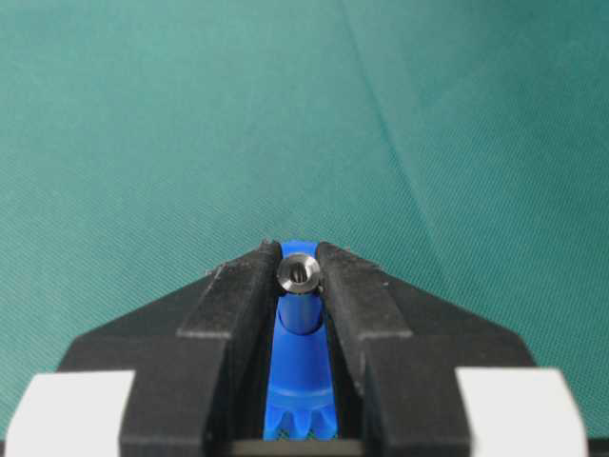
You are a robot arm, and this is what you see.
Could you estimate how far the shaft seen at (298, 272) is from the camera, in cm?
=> Approx. 13.7 centimeters.
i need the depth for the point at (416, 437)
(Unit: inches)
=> Approx. 3.0 inches.
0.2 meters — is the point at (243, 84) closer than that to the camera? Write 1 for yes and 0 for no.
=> 0
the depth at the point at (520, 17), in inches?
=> Approx. 12.5 inches.
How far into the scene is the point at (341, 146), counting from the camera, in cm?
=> Approx. 26.9 centimeters.
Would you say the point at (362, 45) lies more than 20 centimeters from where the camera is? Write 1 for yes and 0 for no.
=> 1
